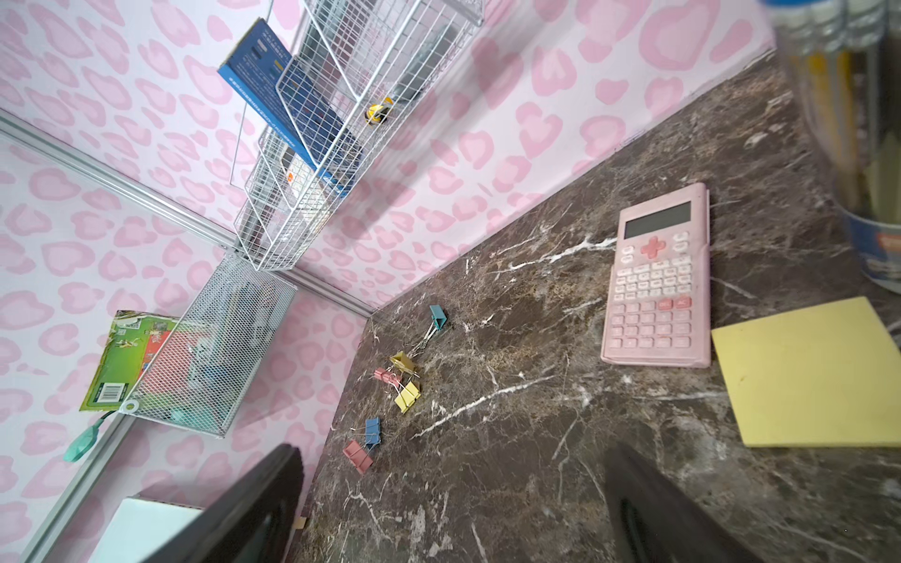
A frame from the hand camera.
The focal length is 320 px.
**Question:** How long is the pink calculator from one end to the other? Report lengths in inches. Reply in plain English.
**Answer:** Somewhere around 6.3 in.

